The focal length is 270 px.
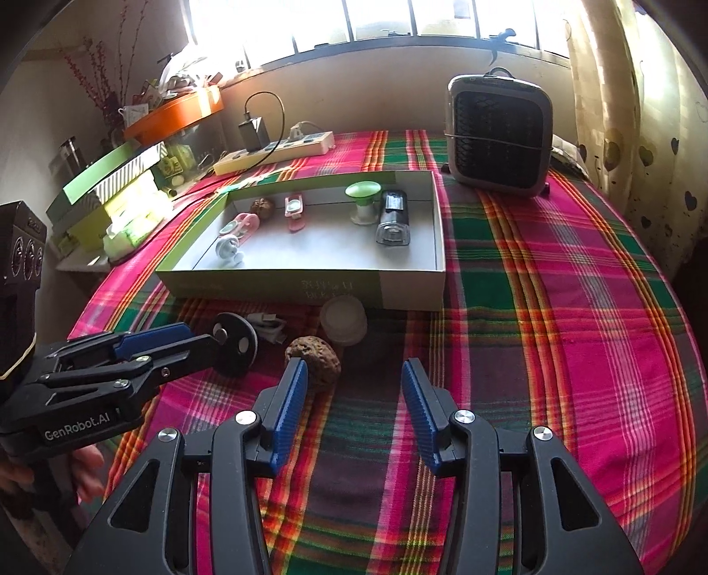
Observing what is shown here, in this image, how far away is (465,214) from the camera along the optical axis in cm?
23.9

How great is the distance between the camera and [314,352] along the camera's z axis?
13.4 cm

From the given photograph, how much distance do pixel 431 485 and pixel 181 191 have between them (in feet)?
2.176

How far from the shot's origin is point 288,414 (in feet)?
0.270

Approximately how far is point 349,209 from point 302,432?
214 mm

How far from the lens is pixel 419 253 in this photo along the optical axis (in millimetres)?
208

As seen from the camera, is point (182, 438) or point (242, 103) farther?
point (242, 103)

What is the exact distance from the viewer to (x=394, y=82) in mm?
450

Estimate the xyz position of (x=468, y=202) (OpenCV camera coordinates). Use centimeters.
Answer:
(12.1, -9.8, 25.3)

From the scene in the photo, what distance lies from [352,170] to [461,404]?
32.7 cm

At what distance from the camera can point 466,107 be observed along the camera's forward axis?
0.206 metres

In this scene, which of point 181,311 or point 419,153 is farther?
point 419,153

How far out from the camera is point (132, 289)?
263mm

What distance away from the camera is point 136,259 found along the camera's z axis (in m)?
0.317

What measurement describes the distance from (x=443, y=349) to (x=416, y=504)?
89 mm

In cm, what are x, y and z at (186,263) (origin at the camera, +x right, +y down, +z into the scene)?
(-16.8, -3.4, 23.9)

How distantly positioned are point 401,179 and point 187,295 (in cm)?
23.1

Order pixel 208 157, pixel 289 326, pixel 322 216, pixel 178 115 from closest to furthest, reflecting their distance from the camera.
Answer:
1. pixel 289 326
2. pixel 322 216
3. pixel 178 115
4. pixel 208 157

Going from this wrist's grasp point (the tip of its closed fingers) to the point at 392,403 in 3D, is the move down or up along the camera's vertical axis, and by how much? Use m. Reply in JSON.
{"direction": "down", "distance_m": 0.020}

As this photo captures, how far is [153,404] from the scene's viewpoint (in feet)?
0.500

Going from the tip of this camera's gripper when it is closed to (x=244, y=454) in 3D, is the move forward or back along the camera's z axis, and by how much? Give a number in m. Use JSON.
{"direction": "back", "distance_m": 0.069}

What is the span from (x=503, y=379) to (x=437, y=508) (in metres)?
0.079

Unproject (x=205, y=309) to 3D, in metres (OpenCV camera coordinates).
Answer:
(-0.125, 0.011, 0.209)

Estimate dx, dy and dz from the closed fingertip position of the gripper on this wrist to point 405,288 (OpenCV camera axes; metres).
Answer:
(0.030, -0.041, 0.029)

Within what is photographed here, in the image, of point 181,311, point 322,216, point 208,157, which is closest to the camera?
point 181,311

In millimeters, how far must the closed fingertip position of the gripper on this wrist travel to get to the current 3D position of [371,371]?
25

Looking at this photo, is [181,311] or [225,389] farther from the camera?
[181,311]
